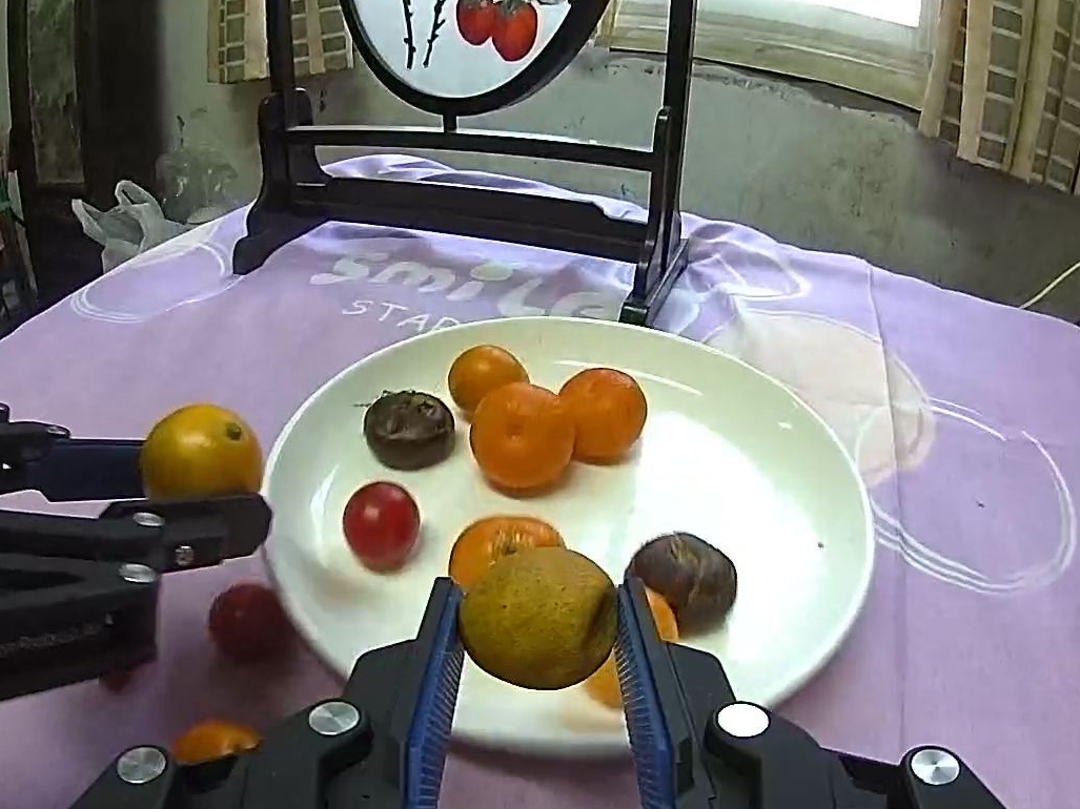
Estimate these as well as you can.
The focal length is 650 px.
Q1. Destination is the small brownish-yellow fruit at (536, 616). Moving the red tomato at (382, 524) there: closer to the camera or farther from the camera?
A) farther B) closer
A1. B

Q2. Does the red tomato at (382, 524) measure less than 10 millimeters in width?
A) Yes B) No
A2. B

